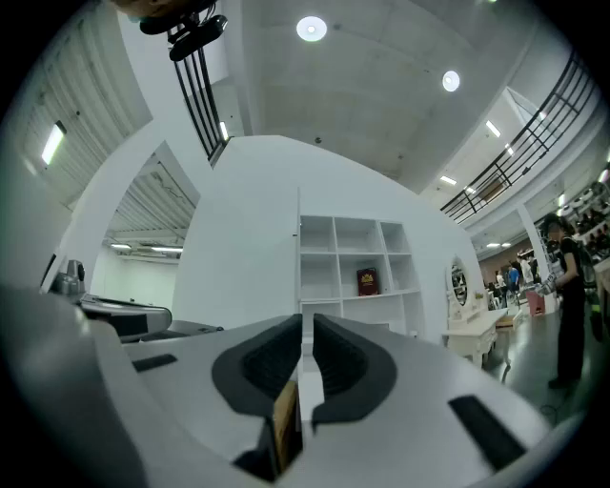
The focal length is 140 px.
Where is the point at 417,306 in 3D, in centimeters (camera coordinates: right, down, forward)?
(95.4, 54.6, 99.2)

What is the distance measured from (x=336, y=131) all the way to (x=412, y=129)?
273.2 centimetres

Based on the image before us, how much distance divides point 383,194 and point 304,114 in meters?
3.849

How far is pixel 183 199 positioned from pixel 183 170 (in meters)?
0.822

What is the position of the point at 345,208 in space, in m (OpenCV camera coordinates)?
(0.436, -0.392, 1.565)

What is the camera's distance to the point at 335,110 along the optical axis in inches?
131.70

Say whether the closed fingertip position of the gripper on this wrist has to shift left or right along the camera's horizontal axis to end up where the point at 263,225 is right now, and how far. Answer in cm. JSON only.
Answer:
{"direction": "left", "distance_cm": 41.9}

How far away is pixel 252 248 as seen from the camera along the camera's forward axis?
1262 millimetres

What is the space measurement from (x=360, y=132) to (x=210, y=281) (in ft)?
18.412

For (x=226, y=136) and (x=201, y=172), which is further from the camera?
(x=226, y=136)

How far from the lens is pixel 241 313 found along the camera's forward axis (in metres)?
1.028

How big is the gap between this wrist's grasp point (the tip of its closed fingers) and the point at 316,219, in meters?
1.121

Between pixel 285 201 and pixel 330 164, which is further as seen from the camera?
pixel 330 164

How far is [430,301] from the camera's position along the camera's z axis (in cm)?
120.3

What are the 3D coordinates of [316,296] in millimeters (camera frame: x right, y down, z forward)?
(82, 440, 1125)

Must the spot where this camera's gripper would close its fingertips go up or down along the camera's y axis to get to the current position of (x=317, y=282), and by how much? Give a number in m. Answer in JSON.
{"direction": "down", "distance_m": 0.280}

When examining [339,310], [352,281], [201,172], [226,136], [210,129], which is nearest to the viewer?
[339,310]

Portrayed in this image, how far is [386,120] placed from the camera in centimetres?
347.4

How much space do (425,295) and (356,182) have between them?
1.605 meters

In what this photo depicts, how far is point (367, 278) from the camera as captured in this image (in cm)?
112.4

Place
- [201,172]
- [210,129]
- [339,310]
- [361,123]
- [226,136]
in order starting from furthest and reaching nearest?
[361,123], [226,136], [210,129], [201,172], [339,310]

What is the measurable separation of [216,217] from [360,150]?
17.319 ft

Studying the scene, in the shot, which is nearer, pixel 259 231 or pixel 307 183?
pixel 259 231

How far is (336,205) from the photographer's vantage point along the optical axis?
157.0cm

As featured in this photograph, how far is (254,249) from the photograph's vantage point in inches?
49.74

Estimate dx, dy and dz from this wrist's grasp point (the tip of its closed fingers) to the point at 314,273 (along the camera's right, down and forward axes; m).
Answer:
(0.068, 0.204, 1.097)

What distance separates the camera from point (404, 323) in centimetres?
109.2
